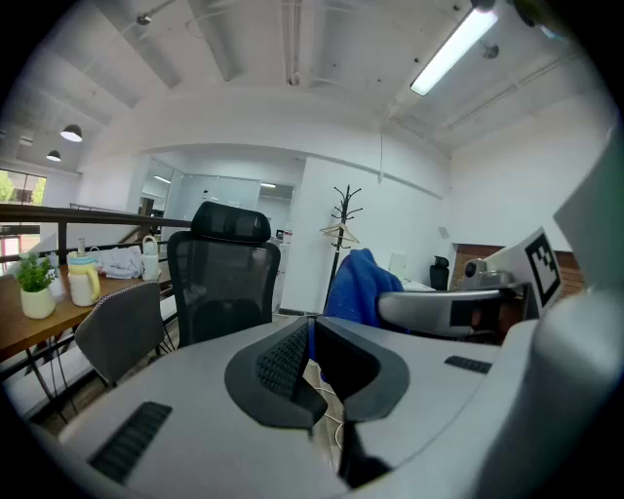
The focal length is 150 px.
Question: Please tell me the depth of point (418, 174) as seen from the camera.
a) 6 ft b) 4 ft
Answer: a

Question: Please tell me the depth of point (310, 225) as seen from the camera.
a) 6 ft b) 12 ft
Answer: a

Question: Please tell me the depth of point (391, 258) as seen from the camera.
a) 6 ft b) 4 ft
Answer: a

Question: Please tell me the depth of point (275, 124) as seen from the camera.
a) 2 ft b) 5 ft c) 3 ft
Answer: b

